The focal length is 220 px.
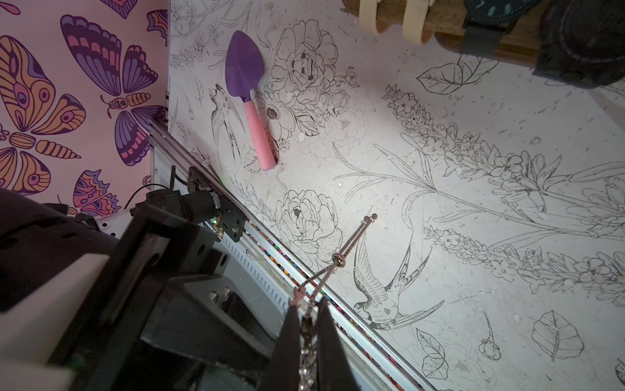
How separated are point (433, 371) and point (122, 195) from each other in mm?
829

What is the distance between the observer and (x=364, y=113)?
0.879 feet

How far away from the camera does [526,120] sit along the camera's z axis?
0.19 m

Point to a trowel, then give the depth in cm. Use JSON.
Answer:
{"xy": [252, 111], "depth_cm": 33.9}

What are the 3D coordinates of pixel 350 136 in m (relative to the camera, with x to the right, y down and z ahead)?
(0.048, -0.071, 0.285)

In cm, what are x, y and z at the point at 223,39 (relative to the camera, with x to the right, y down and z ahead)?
(-15.3, -24.9, 37.2)

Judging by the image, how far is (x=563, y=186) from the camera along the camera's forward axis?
190 millimetres

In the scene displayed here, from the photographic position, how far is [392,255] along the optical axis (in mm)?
291

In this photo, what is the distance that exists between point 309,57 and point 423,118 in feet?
0.53

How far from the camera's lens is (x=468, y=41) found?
14.7 cm

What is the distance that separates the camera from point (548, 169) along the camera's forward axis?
19.3 cm

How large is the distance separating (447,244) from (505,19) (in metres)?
0.19

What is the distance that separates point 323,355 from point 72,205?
79.7 centimetres

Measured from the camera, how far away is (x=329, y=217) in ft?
1.09

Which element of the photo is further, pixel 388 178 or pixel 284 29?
pixel 284 29

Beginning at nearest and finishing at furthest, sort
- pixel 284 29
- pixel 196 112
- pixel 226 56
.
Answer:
pixel 284 29 < pixel 226 56 < pixel 196 112

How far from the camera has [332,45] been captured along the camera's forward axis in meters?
0.27

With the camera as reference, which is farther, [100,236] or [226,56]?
[226,56]
